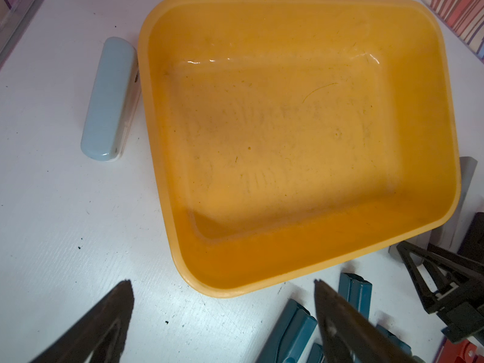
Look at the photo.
The gripper's vertical error to the pale blue-grey oblong case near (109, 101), expressed in its own frame, is 6.4 centimetres up.
The distance from the camera to the pale blue-grey oblong case is 18.1 centimetres.
Taken left-right from the claw, the pale blue-grey oblong case is located 9.8 centimetres to the left.
